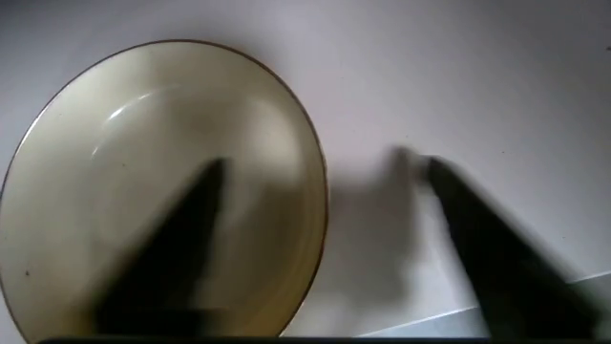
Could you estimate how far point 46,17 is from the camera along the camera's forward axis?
0.22 meters

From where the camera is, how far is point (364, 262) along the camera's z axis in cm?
15.3

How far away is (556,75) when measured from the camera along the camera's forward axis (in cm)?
15.4

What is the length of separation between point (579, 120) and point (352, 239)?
12.2 centimetres

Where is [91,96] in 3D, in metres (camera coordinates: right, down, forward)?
(-0.123, -0.042, 0.177)

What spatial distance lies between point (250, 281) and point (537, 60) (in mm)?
185

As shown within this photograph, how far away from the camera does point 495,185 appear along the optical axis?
0.489 ft

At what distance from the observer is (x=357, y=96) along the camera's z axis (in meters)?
0.17

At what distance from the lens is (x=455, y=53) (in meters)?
0.17

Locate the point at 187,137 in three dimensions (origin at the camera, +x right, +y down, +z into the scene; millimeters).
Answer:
(-69, -20, 181)

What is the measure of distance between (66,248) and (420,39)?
0.743 ft

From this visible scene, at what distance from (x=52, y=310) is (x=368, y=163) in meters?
0.17

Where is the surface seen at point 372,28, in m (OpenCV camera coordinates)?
(0.038, -0.081, 0.177)

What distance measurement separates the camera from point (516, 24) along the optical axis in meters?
0.16

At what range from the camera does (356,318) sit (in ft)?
0.49

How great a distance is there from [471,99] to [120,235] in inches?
8.03

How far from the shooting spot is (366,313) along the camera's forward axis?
0.15 meters

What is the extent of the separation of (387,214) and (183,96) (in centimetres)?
13.3
